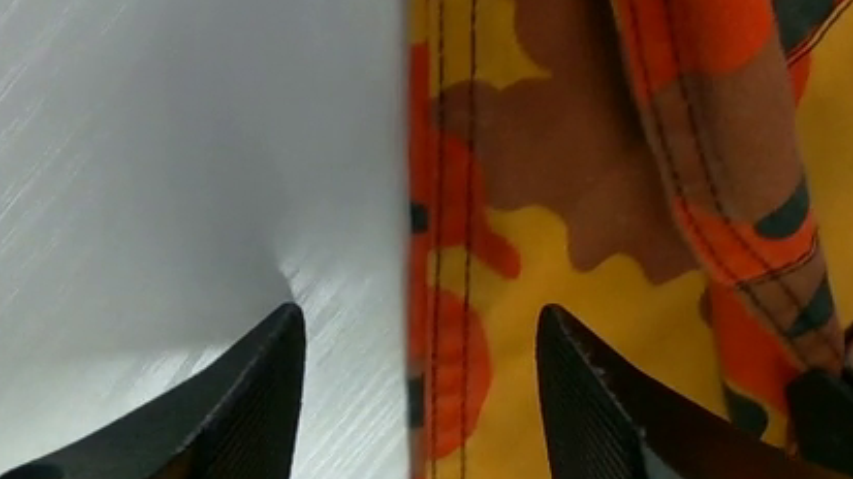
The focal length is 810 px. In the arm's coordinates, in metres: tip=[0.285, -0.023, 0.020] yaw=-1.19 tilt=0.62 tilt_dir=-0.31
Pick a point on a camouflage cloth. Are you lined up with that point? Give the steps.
Camouflage cloth: pixel (750, 106)
Where the gripper would land if lowered vertically: (400, 315)
Offset right in the image ≈ 0.054 m
Offset up in the image ≈ 0.042 m
Image right, in the arm's axes = (cos(yaw), sin(yaw)) = (cos(-1.19), sin(-1.19)) = (0.372, -0.928)
Image up, in the arm's axes = (-sin(yaw), cos(yaw)) = (0.928, 0.372)
Move = offset right * image right + offset up * image up = 0.054 * (0.372, -0.928) + 0.042 * (0.928, 0.372) = (0.059, -0.034) m
New position = tip + move = (0.285, -0.023) + (0.059, -0.034) = (0.344, -0.057) m
Length of the move = sqrt(0.059^2 + (-0.034)^2) = 0.068 m
Lined up (within 0.02 m)? 0.068 >= 0.02, so no
